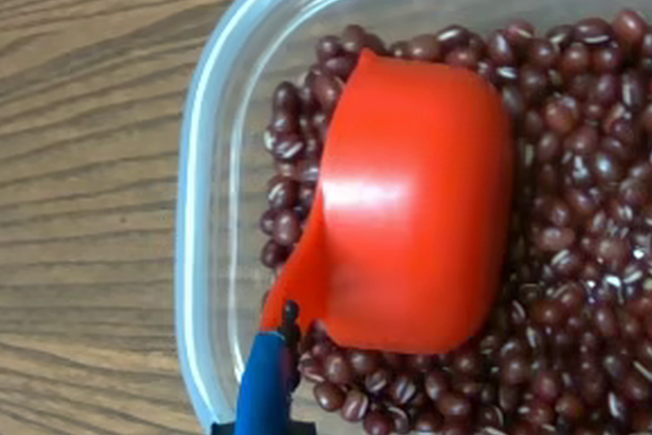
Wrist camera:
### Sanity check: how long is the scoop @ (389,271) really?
5.7 centimetres

